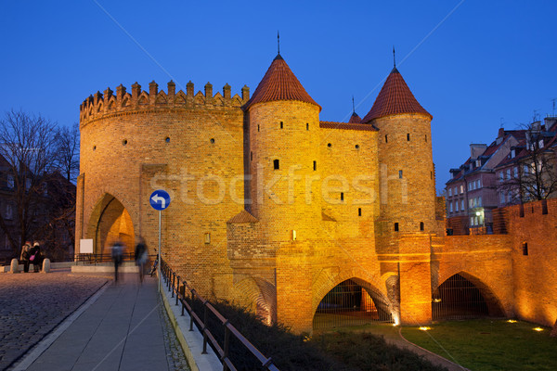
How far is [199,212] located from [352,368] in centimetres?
1258

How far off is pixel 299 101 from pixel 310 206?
5.15 meters

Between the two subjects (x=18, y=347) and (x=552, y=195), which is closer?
(x=18, y=347)

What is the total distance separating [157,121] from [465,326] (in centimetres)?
1995

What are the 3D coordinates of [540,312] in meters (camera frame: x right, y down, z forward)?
(13.85, 6.69, 23.08)

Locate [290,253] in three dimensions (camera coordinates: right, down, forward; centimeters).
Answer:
(54, 319, 2045)

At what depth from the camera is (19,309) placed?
10.9m

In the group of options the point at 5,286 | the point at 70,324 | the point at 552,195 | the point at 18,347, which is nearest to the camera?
the point at 18,347

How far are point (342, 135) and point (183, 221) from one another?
9686 mm

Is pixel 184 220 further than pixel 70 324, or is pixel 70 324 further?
pixel 184 220

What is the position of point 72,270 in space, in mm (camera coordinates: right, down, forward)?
(-9995, 4129, 21234)

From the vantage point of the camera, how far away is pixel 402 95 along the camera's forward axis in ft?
80.6

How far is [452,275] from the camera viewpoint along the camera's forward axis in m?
26.5

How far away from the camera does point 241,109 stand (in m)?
24.2

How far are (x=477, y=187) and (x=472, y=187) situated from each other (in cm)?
122

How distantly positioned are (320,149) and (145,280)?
11.3 m

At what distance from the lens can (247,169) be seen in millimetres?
23953

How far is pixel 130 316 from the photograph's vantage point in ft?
31.7

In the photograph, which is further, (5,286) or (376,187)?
(376,187)

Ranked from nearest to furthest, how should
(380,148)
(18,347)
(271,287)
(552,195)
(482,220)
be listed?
1. (18,347)
2. (271,287)
3. (380,148)
4. (552,195)
5. (482,220)

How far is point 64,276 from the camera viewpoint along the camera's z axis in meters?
19.3

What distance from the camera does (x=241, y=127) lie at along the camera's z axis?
24.3 m

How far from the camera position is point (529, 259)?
939 inches
